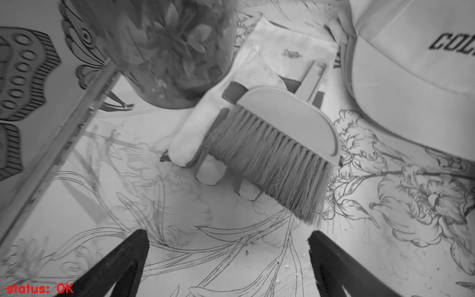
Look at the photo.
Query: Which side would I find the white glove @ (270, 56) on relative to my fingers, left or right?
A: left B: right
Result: B
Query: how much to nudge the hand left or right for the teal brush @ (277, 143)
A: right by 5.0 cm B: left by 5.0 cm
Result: A
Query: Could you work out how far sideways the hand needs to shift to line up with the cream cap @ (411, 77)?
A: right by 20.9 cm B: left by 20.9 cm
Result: A
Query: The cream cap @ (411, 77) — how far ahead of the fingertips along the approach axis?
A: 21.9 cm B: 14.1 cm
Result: B
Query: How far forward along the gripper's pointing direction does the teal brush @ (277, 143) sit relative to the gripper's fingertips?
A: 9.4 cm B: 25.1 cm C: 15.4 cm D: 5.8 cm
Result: A
